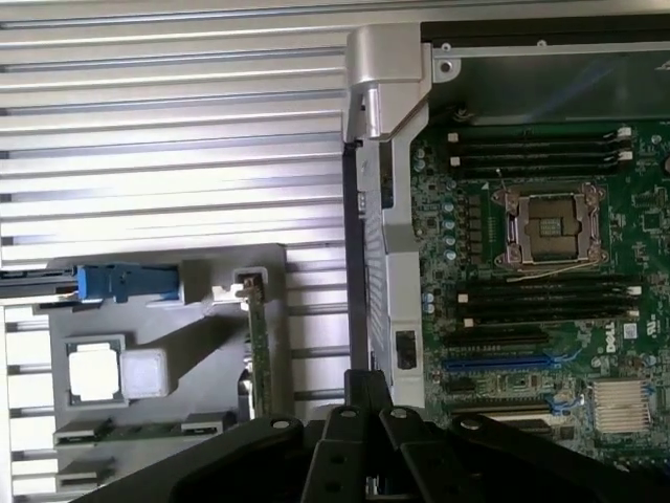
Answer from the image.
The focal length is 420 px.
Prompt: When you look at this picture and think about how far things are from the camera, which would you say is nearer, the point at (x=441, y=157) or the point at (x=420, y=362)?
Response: The point at (x=420, y=362).

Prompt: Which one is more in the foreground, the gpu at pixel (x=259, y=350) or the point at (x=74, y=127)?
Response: The gpu at pixel (x=259, y=350).

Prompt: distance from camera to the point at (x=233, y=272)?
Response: 34.0 centimetres.

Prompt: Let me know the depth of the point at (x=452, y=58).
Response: 21.5 centimetres.

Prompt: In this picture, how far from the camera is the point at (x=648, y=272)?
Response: 36.3 centimetres.

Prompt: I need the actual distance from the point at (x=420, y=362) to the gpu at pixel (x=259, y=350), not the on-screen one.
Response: 14.8 centimetres.

